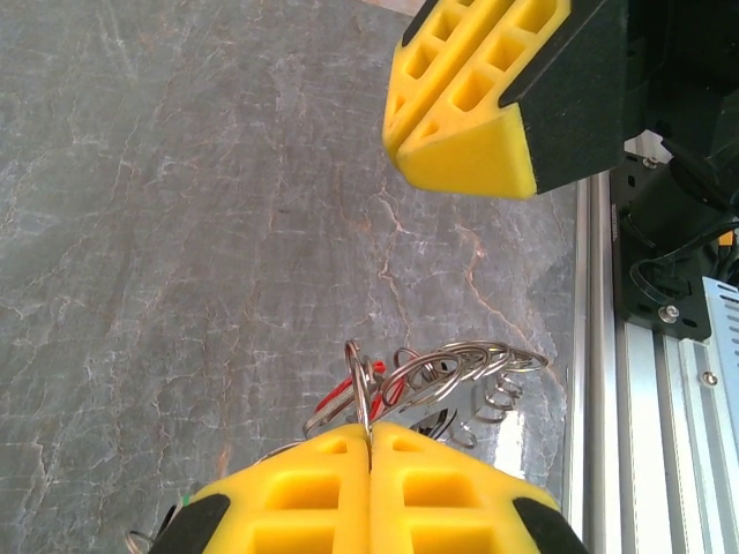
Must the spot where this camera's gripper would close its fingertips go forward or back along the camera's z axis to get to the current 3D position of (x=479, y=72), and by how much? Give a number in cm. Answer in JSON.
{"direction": "forward", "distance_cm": 2.9}

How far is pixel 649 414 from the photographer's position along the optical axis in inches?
11.80

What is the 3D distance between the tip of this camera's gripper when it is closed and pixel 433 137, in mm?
83

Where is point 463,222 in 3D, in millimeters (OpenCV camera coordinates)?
(81, -46, 371)

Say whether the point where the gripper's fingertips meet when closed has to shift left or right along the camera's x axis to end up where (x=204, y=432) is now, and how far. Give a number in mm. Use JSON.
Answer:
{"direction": "left", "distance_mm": 90}

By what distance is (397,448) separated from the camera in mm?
82

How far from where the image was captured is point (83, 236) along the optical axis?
31.0 centimetres

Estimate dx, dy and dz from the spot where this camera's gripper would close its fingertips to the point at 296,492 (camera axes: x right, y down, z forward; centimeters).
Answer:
(-1.2, 0.0, -2.1)

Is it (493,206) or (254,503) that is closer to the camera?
(254,503)

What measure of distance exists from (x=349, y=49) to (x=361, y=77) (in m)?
0.05

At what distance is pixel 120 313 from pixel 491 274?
0.846 ft

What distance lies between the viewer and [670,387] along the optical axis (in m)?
0.31

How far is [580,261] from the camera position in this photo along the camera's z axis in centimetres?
36.6

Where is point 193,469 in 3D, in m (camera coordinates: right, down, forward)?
(-0.091, 0.102, 0.241)

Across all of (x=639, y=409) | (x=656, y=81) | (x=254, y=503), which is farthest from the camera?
(x=639, y=409)

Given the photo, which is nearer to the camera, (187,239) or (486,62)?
(486,62)

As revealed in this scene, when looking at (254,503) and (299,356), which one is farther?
(299,356)

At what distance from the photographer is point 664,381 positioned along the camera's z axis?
0.32 m

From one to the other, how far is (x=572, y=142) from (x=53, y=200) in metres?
0.34

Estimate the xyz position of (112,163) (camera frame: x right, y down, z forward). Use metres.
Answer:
(-0.195, -0.089, 0.350)

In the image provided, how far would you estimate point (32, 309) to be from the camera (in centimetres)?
27.6

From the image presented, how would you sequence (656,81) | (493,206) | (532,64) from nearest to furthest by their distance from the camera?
(532,64)
(656,81)
(493,206)

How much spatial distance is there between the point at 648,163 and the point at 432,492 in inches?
19.07

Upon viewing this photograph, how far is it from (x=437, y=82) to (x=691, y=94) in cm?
7.2

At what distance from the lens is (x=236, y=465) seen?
245 millimetres

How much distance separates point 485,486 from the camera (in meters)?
0.07

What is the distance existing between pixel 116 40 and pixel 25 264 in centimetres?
26.6
